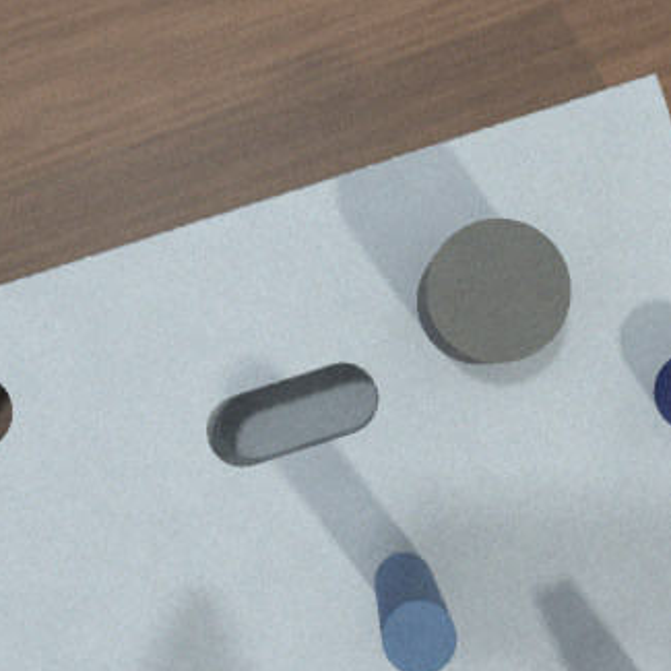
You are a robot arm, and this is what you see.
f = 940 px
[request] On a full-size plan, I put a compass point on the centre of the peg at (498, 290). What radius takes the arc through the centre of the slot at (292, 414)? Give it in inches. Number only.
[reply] 2.0
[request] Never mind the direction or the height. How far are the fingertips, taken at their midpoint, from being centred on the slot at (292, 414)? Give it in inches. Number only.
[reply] 0.9
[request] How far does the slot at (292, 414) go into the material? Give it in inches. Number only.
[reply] 1.0
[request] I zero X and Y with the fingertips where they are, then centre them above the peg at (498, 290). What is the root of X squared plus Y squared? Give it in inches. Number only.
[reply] 2.2
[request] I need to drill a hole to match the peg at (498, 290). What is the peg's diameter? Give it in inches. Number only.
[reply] 1.1
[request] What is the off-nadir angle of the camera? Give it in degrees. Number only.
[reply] 3
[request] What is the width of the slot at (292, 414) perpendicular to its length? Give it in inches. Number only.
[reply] 0.7
